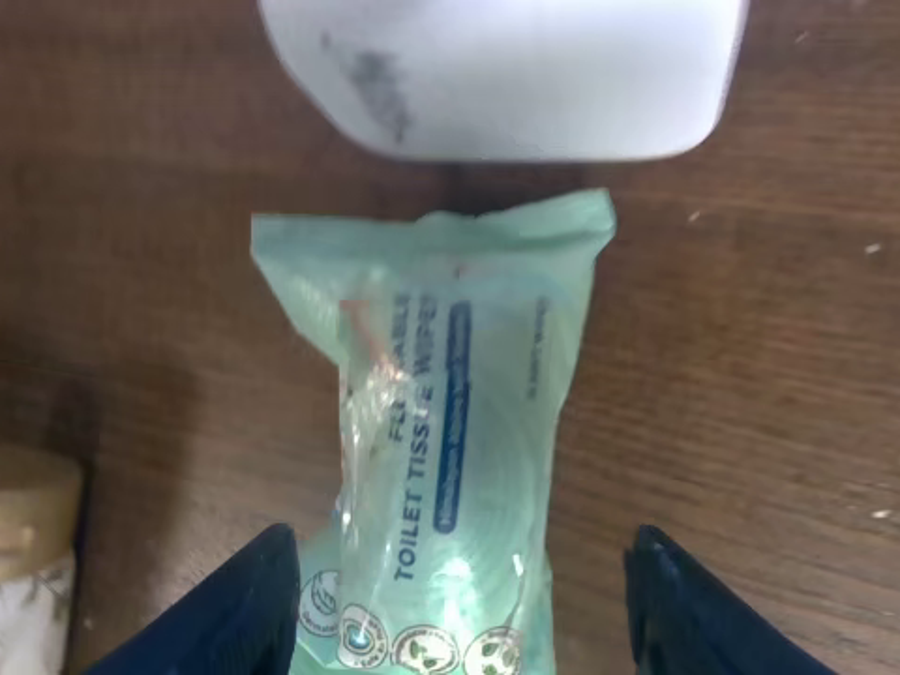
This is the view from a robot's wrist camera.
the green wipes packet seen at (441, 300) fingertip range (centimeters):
5
